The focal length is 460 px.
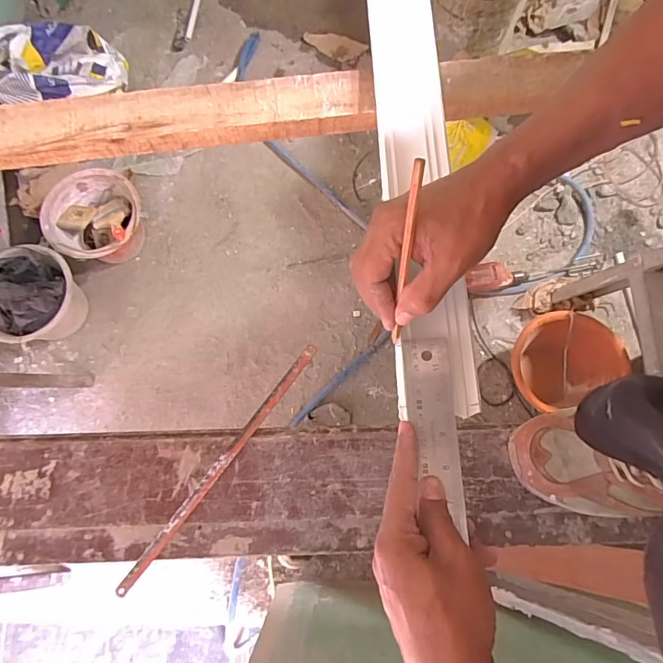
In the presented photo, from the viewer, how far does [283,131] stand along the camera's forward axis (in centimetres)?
48.9

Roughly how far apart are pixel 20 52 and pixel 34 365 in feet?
2.691

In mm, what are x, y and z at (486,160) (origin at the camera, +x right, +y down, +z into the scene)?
(112, -124, 331)

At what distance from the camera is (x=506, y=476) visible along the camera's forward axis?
486 millimetres

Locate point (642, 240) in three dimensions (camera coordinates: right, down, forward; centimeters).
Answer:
(89.3, -26.0, 131.6)

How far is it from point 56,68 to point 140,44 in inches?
14.58

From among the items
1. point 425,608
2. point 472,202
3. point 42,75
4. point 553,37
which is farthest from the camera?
point 553,37

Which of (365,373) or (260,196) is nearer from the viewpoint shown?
(365,373)

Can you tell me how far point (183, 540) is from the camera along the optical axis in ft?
1.539

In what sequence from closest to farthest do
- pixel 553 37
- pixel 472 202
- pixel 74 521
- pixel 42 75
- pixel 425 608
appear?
pixel 425 608 → pixel 472 202 → pixel 74 521 → pixel 42 75 → pixel 553 37

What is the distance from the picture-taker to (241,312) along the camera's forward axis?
1.278 metres

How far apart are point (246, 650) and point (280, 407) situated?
642mm

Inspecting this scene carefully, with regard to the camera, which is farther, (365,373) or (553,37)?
(553,37)

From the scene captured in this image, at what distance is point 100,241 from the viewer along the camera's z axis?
1.223 metres

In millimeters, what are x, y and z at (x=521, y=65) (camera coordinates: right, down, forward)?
(205, -287, 495)

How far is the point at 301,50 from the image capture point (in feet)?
5.032

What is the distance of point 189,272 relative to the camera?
4.288ft

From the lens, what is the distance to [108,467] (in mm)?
474

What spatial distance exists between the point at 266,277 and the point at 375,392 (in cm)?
44.5

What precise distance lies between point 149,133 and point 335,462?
1.278 feet

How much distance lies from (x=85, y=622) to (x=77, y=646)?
2.74 inches

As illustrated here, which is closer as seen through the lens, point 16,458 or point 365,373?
point 16,458

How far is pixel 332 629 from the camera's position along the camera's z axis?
31.32 inches
